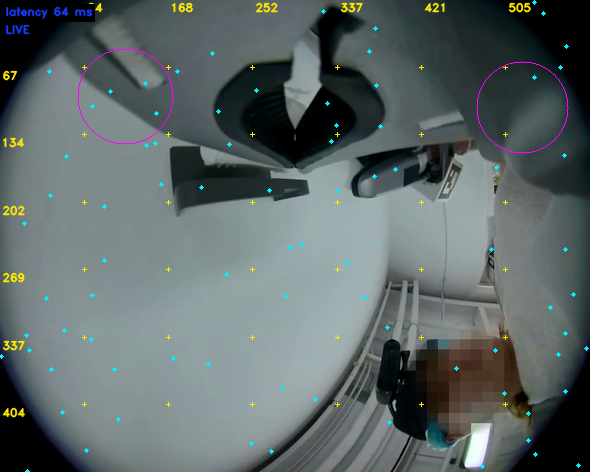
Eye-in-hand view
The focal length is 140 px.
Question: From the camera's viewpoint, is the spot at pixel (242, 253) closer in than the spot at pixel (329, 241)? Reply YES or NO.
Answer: YES.

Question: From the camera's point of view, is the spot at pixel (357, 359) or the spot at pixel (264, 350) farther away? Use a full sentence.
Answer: Between the spot at pixel (264, 350) and the spot at pixel (357, 359), the more distant from the lens is the spot at pixel (357, 359).

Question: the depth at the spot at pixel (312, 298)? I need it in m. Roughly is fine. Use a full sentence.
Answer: The distance between the lens and the spot at pixel (312, 298) is 0.42m.

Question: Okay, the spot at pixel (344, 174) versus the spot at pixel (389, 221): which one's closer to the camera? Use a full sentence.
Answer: In the depth comparison of the spot at pixel (344, 174) and the spot at pixel (389, 221), the closer one is the spot at pixel (344, 174).

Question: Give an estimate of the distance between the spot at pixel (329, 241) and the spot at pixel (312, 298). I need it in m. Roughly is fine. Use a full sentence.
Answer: The actual distance between the spot at pixel (329, 241) and the spot at pixel (312, 298) is close to 0.19m.

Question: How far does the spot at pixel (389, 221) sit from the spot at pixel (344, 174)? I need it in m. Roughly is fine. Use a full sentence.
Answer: The spot at pixel (389, 221) lies at a distance from the spot at pixel (344, 174) of about 1.64m.

